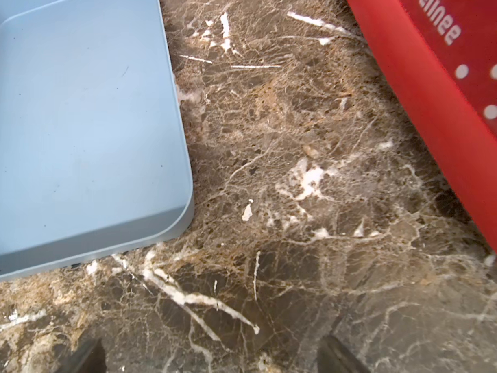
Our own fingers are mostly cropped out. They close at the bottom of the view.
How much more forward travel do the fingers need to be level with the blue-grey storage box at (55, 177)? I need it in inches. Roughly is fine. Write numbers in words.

Five inches

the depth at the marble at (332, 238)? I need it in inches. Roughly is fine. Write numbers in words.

Seven inches

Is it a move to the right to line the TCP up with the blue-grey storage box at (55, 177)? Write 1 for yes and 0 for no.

0

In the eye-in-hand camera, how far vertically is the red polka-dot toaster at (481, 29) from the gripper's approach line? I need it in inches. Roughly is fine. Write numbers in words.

Up: four inches

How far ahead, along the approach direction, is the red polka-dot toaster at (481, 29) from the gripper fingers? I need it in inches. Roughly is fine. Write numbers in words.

Three inches

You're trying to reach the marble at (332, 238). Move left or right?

Right

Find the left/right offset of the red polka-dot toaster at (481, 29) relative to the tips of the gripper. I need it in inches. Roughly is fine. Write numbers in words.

Right: five inches

